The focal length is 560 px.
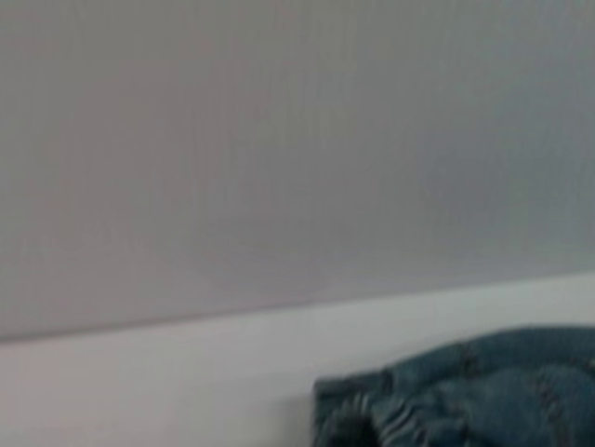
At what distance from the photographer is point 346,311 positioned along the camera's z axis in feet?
1.262

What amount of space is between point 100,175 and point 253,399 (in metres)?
0.148

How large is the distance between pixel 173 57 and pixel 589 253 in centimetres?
31.5

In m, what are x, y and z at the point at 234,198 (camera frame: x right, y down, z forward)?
(-0.032, -0.016, 0.324)

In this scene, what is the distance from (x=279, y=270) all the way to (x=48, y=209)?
0.141 meters

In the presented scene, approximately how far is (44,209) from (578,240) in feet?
1.123

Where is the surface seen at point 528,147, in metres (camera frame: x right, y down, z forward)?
(0.139, -0.046, 0.334)

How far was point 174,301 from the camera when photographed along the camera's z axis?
1.208ft

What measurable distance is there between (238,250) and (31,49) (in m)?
0.158

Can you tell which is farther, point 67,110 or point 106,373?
point 106,373

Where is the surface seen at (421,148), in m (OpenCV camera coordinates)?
(0.074, -0.044, 0.322)

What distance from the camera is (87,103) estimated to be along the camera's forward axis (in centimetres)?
27.4

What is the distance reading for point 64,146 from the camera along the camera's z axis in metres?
0.287

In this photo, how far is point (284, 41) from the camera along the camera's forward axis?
0.270 m

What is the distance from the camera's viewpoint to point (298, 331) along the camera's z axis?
365 mm

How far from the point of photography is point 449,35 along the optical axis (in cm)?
28.2

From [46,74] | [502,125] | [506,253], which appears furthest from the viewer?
[506,253]

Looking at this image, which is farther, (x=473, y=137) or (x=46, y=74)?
(x=473, y=137)

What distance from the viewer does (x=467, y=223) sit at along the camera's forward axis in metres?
0.366

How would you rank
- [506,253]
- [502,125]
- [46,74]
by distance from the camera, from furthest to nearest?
1. [506,253]
2. [502,125]
3. [46,74]

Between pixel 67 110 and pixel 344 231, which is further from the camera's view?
pixel 344 231

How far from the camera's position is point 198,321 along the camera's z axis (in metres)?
0.374

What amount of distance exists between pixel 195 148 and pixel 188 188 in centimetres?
2.7
